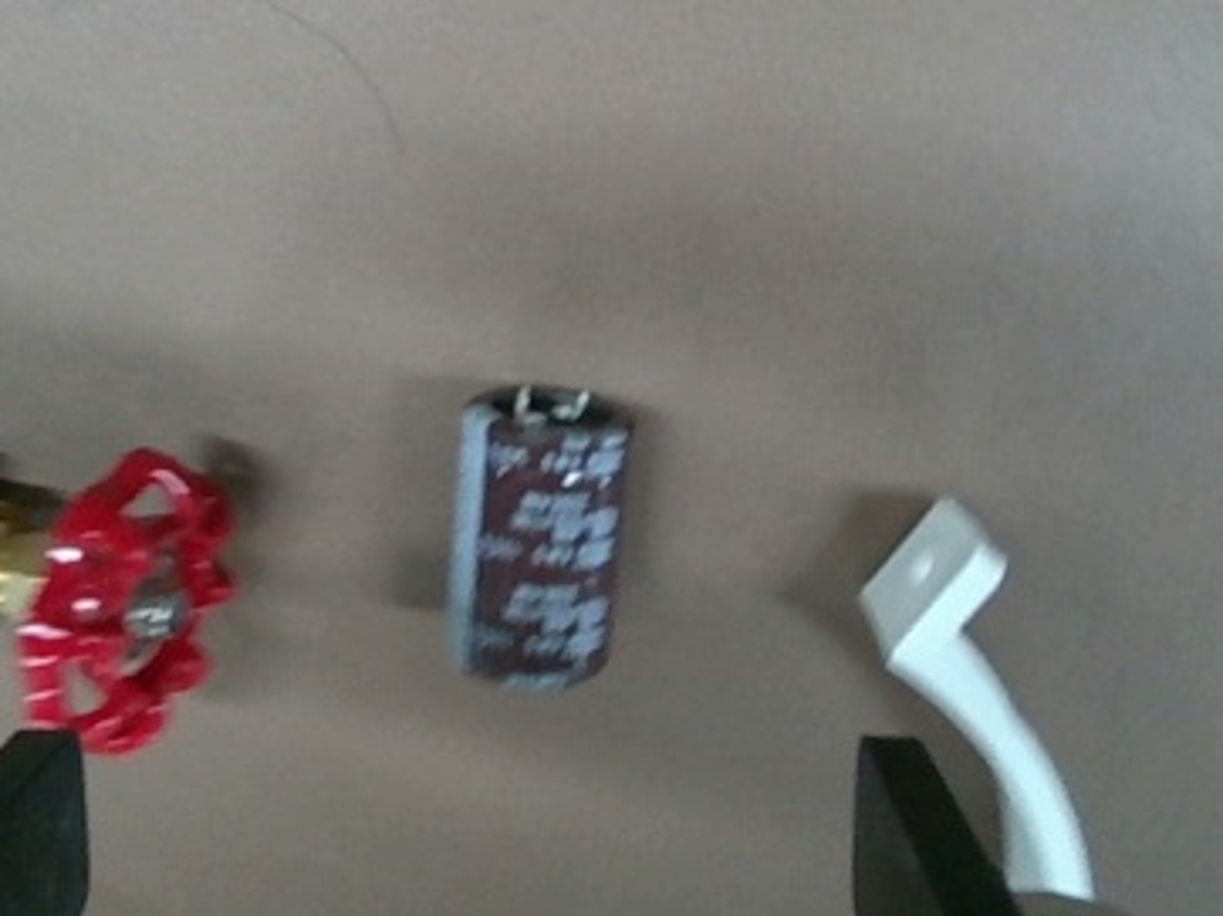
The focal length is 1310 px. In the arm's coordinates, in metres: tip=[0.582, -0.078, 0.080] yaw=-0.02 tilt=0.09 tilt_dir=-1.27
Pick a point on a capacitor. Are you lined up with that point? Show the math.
Capacitor: pixel (542, 539)
Going straight down, the gripper lands at: (480, 619)
Error right in the picture ≈ 0.011 m
Error up in the picture ≈ 0.014 m
Picture right, in the arm's axes = (cos(yaw), sin(yaw)) = (cos(-0.02), sin(-0.02)) = (1.000, -0.020)
Picture up, in the arm's axes = (-sin(yaw), cos(yaw)) = (0.020, 1.000)
Move = error right × picture right + error up × picture up = 0.011 × (1.000, -0.020) + 0.014 × (0.020, 1.000) = (0.011, 0.014) m
Target = tip + move = (0.582, -0.078) + (0.011, 0.014) = (0.593, -0.064) m
Distance to move = √(0.011² + 0.014²) = 0.018 m
Lined up (within 0.02 m)? 0.018 < 0.02, so yes
